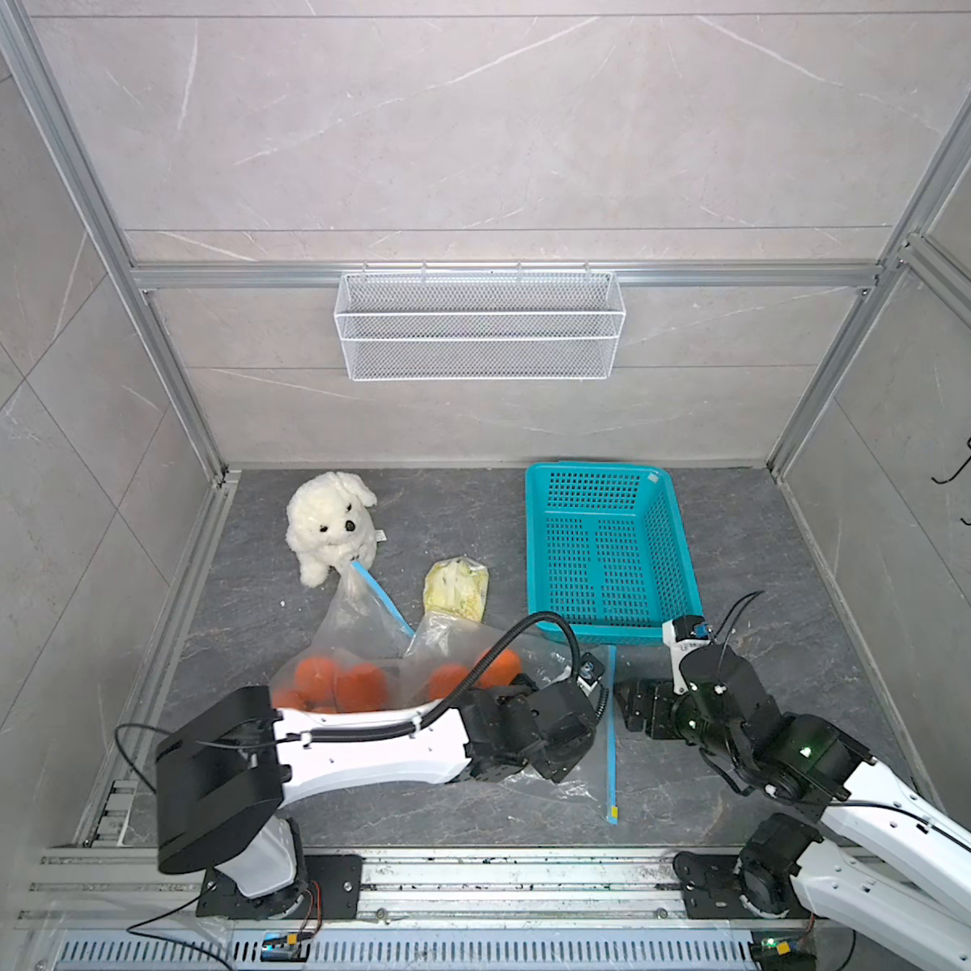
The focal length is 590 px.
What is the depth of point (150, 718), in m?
0.919
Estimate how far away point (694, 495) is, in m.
1.187
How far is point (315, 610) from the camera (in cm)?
102.0
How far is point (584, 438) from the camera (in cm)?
122.2
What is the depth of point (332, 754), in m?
0.464
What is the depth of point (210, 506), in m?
1.234
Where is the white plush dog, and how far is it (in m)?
(331, 524), 0.916 m
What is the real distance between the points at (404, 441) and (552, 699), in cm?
75.0
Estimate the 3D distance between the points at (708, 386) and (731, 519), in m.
0.261
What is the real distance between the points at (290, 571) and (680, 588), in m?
0.672
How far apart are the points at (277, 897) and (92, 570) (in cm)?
53.2
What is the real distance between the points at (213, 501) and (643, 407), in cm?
90.4
